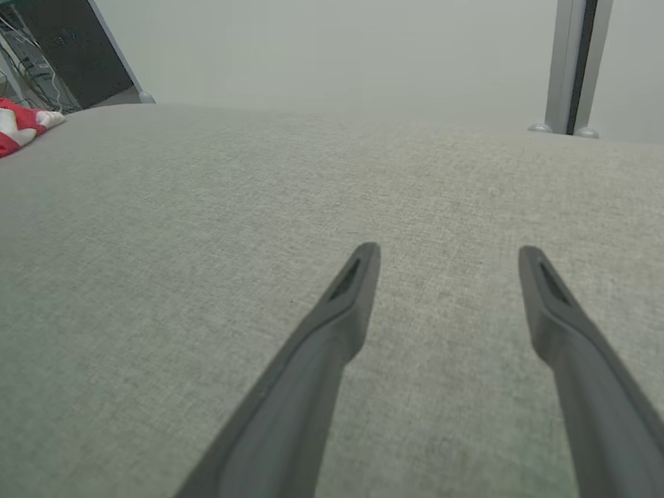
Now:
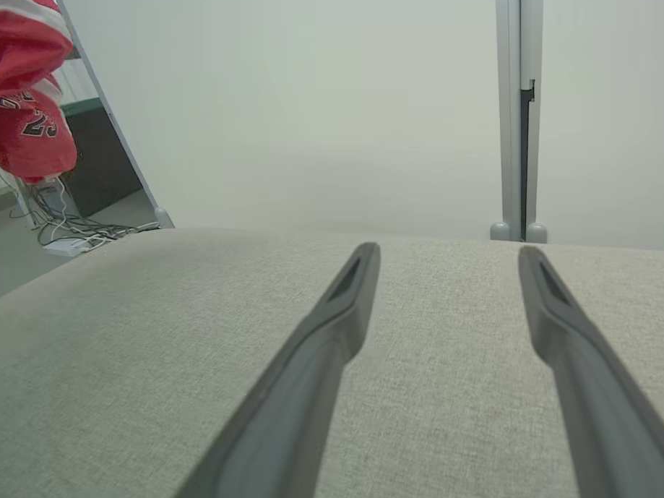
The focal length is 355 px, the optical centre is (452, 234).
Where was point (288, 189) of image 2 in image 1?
[282, 70]
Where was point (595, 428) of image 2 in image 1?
on the gripper
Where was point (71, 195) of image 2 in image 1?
[64, 82]
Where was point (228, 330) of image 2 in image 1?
[135, 223]
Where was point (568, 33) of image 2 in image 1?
out of view
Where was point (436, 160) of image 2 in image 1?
[466, 34]
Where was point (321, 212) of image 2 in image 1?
[321, 102]
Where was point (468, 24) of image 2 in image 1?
out of view
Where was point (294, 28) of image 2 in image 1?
out of view
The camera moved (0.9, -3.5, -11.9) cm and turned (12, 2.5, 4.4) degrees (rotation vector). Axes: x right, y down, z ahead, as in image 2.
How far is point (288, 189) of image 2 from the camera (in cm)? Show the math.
Match in image 1: (282, 70)
Lens distortion: small
Without the rotation = (282, 70) rotated by (-12, -2.5, -4.4) degrees = (266, 164)
Shift in y = 164 - 189 = -25 px
Pixels from centre = 164 - 234 = -70 px
Depth = (focal length * move down - pixels from centre * move ahead) / shift = (355 * (-3.5) - (-70) * (-11.9)) / (-25) = (-1242.5 - 833) / (-25) = -2075.5 / (-25) = 83.0 cm
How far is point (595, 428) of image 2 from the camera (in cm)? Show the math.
Match in image 1: it moves with the camera, so can't triangulate
Depth by eye ~ 5.9 cm
